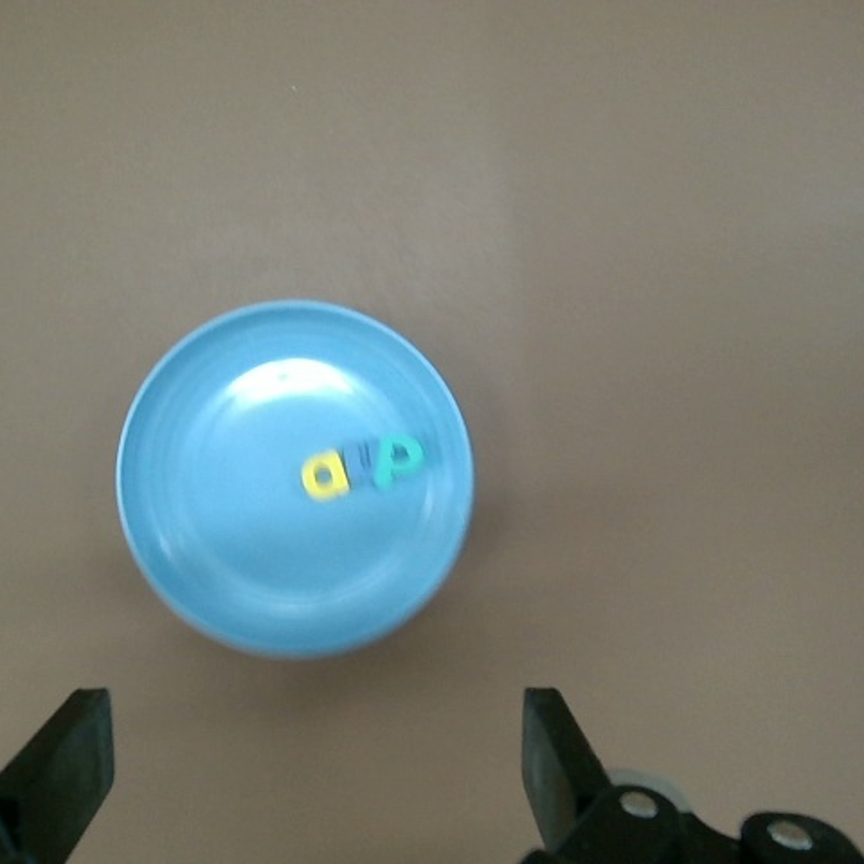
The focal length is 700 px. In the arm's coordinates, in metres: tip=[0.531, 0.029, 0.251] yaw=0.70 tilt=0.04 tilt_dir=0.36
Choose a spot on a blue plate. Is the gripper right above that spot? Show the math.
Blue plate: at (296, 467)
Spot straight below the gripper: (329, 503)
Offset right in the image ≈ -0.019 m
Offset up in the image ≈ 0.023 m
Image right, in the arm's axes = (cos(yaw), sin(yaw)) = (cos(0.70), sin(0.70)) = (0.765, 0.644)
Image up, in the arm's axes = (-sin(yaw), cos(yaw)) = (-0.644, 0.765)
Move = offset right × image right + offset up × image up = -0.019 × (0.765, 0.644) + 0.023 × (-0.644, 0.765) = (-0.029, 0.005) m
New position = tip + move = (0.531, 0.029) + (-0.029, 0.005) = (0.502, 0.034) m
Distance to move = √((-0.029)² + 0.005²) = 0.029 m
Lined up (within 0.02 m)? 0.029 ≥ 0.02, so no
